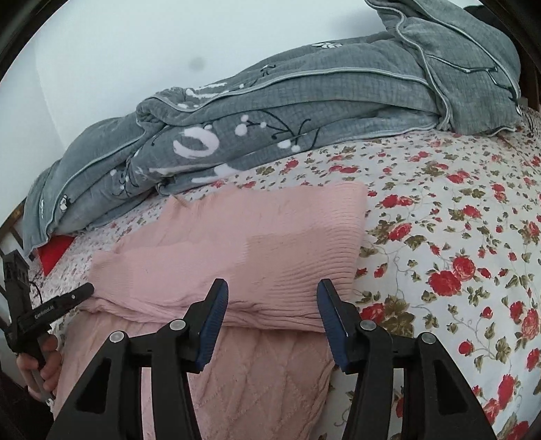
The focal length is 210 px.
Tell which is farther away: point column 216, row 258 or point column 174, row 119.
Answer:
It would be point column 174, row 119.
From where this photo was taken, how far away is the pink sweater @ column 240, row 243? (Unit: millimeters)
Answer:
Maybe 193 millimeters.
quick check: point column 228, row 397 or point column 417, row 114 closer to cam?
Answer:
Point column 228, row 397, it seems.
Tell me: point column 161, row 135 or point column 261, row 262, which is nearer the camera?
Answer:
Point column 261, row 262 is the nearer one.
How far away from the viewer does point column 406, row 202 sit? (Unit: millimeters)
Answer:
About 174 millimeters.
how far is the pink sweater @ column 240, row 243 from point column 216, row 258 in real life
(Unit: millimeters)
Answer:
Best guess: 27 millimeters.
